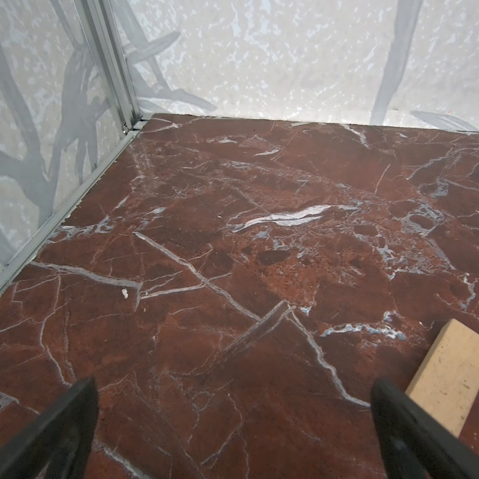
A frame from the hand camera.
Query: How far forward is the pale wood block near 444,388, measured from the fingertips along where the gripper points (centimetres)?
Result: ~3.7 centimetres.
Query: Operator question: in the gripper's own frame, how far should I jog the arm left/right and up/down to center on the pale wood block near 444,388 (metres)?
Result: Right: 0.116 metres, down: 0.048 metres.
